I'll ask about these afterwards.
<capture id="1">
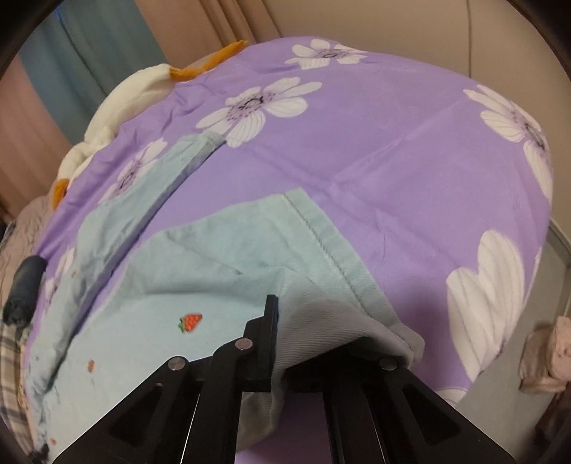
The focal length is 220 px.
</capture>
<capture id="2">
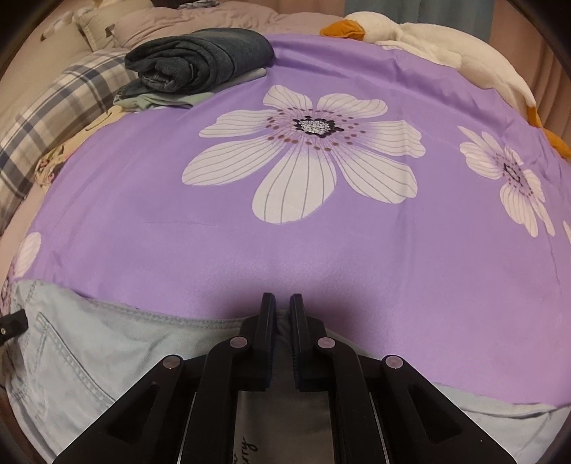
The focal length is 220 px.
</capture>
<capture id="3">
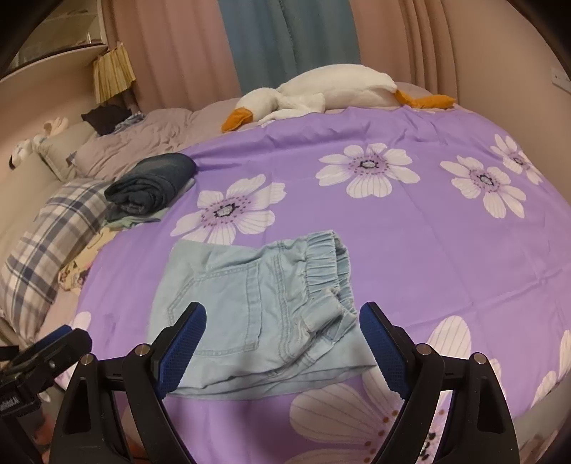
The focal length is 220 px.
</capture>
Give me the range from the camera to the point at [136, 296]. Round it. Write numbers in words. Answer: thirty centimetres
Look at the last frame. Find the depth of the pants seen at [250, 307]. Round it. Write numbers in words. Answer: twenty-two centimetres
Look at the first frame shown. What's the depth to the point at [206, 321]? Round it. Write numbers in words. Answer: twelve centimetres
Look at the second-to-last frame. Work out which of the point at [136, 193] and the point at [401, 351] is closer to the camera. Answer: the point at [401, 351]
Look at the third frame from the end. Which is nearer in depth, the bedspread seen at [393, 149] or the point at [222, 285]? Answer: the point at [222, 285]
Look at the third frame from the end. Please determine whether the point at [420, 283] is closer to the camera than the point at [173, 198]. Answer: yes
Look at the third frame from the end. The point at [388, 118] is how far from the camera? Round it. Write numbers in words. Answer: eighteen centimetres
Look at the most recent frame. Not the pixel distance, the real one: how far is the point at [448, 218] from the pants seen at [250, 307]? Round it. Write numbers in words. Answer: thirty-two centimetres
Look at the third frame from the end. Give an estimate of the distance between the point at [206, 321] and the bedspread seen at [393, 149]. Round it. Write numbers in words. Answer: nineteen centimetres
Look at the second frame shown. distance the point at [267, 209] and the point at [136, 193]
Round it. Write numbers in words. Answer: twelve centimetres
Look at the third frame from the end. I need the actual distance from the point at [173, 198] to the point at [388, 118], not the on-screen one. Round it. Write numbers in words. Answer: twenty-five centimetres
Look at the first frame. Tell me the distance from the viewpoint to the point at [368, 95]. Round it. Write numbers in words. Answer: twenty-two centimetres
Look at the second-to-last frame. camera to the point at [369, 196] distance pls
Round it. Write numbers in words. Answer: fifteen centimetres
